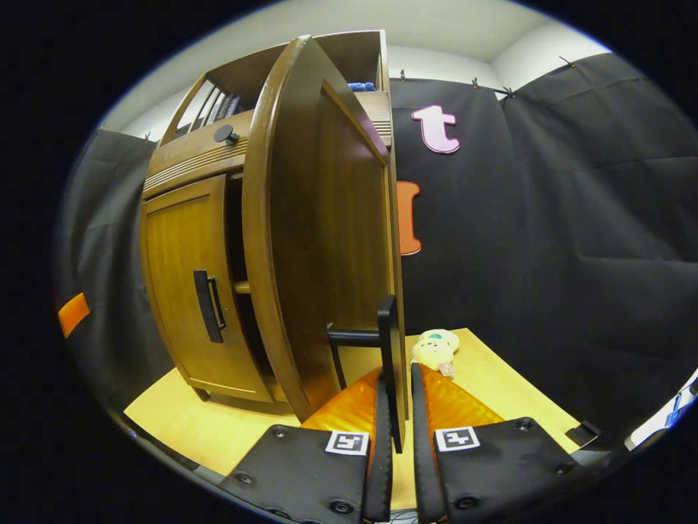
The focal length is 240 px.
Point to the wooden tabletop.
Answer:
(217, 422)

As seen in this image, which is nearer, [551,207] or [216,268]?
[216,268]

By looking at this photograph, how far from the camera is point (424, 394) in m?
0.094

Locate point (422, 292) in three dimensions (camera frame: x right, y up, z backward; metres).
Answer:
(0.287, -0.138, -0.867)

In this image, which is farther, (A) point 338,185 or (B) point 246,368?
(B) point 246,368

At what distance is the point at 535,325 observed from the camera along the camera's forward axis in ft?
2.232

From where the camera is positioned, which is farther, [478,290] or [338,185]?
[478,290]

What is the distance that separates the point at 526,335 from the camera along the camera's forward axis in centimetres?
72.3

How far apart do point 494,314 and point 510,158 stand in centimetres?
78.1

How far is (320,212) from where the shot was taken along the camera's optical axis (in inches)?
5.67

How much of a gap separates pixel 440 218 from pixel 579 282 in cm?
60.1

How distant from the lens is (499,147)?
731 millimetres

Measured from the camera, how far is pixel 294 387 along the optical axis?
106 millimetres

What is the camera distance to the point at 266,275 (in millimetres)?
100

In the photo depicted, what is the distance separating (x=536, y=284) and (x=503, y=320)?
0.231m

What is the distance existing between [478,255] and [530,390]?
0.608 m

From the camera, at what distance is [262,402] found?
50.0cm

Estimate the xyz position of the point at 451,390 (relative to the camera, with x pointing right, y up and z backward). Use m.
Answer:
(0.048, -0.074, -0.092)
